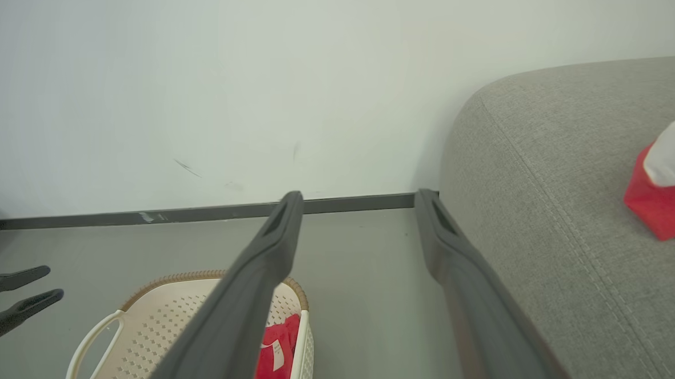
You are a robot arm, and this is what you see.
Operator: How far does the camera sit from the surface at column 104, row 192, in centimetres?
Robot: 69.4
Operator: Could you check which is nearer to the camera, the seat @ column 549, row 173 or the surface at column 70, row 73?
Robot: seat @ column 549, row 173
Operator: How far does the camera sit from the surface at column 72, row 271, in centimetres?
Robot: 67.3
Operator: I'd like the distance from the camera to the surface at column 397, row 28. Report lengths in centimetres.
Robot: 39.6
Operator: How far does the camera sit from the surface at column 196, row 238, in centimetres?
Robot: 69.1
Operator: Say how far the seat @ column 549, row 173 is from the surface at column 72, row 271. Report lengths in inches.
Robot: 37.6
